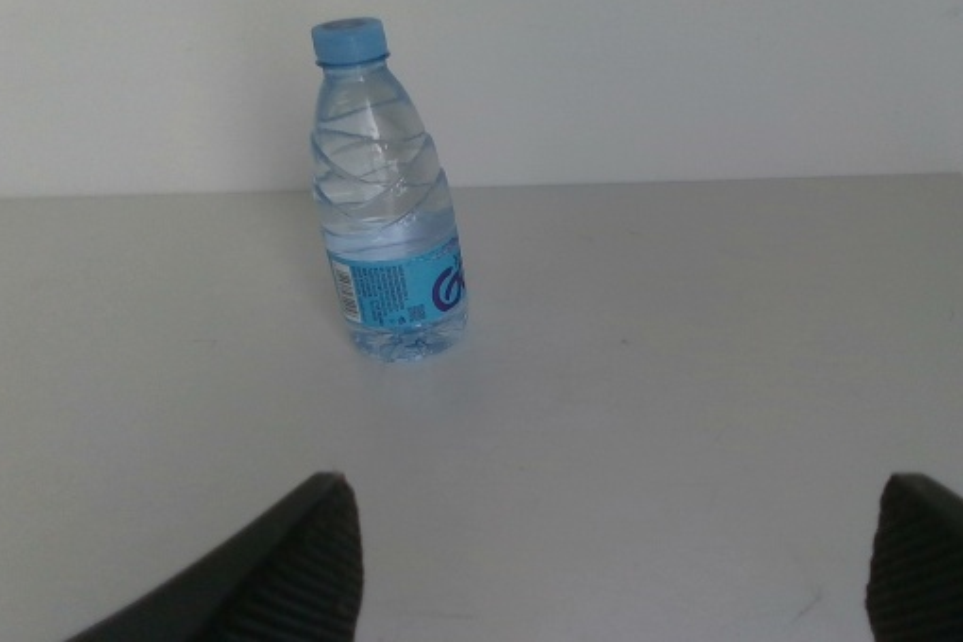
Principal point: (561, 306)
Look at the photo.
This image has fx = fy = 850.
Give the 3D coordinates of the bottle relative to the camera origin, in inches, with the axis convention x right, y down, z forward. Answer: [-3.2, -1.9, 15.1]
